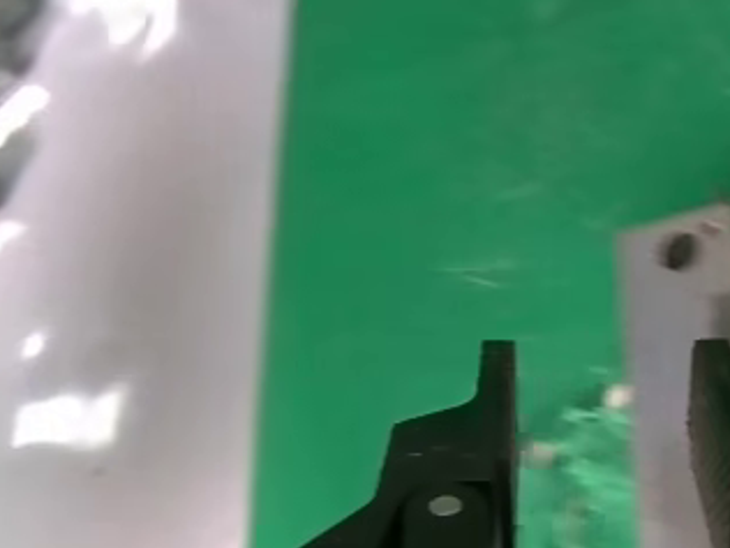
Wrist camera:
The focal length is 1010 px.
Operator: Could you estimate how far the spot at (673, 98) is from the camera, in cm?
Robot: About 23 cm.
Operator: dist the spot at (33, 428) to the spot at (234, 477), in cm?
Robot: About 14 cm.
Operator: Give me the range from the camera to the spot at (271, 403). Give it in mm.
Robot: About 267 mm.
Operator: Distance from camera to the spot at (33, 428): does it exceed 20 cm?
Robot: Yes.
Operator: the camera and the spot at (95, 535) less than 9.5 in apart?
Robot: No.
